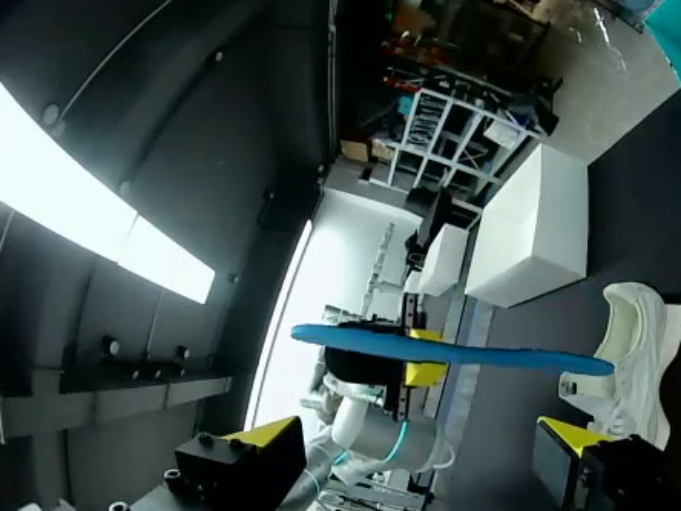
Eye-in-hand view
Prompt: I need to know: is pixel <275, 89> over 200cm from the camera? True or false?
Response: true

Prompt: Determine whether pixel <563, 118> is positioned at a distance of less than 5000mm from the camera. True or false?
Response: true

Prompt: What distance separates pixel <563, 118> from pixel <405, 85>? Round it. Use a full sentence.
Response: Between pixel <563, 118> and pixel <405, 85>, the distance is 164cm.

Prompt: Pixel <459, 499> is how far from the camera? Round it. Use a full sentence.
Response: From the lens, pixel <459, 499> is about 68cm away.

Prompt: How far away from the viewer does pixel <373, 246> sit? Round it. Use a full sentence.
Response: Measured from the camera, pixel <373, 246> is 521cm away.

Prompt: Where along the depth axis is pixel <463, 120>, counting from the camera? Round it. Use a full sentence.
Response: The camera is separated from pixel <463, 120> by 387cm.

